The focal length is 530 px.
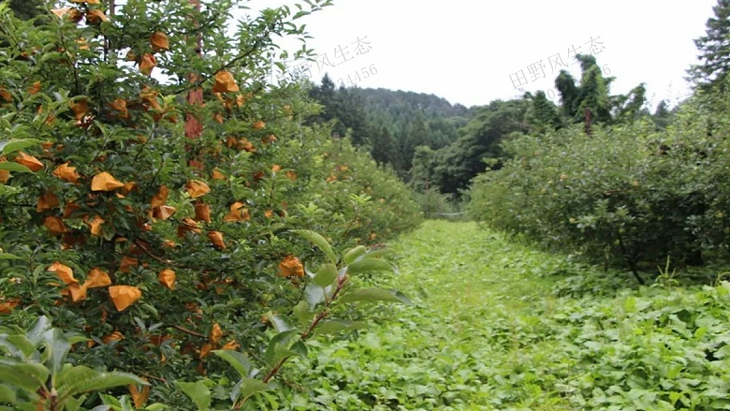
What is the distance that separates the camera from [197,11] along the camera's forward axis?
204 centimetres

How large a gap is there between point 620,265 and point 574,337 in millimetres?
2513

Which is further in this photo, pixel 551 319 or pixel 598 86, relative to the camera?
pixel 598 86

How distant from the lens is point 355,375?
3.46 metres

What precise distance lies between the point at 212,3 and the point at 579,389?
9.23 ft

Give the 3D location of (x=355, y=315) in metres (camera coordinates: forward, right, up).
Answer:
(2.54, -0.05, -0.53)

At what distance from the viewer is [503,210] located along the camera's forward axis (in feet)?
34.0

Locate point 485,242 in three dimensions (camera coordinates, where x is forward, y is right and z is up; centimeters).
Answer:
(1247, 283, -86)

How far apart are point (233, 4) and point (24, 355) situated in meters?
1.68

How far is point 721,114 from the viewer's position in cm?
531

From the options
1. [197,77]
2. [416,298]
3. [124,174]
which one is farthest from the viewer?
[416,298]

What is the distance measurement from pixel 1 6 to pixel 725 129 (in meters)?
5.51

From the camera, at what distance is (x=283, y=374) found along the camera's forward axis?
2.46 metres

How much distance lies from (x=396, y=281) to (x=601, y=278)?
2.65 meters

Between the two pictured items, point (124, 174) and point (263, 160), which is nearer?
point (124, 174)

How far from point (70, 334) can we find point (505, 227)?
397 inches

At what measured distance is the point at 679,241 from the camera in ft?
16.6

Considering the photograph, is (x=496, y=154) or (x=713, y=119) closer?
(x=713, y=119)

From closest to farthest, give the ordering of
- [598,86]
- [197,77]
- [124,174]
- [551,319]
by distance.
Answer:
[124,174], [197,77], [551,319], [598,86]

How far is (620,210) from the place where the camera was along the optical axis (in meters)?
5.00

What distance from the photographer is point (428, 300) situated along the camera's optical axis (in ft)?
20.8

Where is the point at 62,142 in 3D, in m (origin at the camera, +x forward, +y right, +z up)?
(1.61, -0.92, 0.19)

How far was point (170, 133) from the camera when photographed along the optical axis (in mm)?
2186
